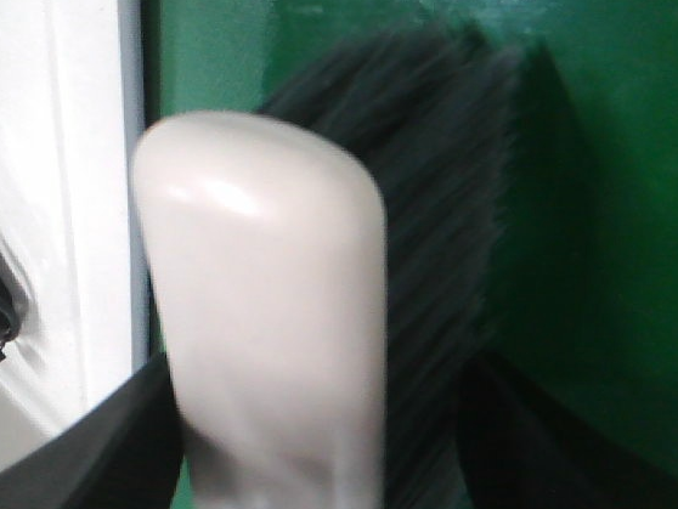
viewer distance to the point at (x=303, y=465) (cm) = 9.7
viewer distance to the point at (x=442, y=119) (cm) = 11.4
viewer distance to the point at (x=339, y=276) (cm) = 8.2
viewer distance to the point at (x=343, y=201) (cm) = 7.8
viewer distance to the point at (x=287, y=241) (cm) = 7.9
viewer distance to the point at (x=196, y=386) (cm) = 9.6
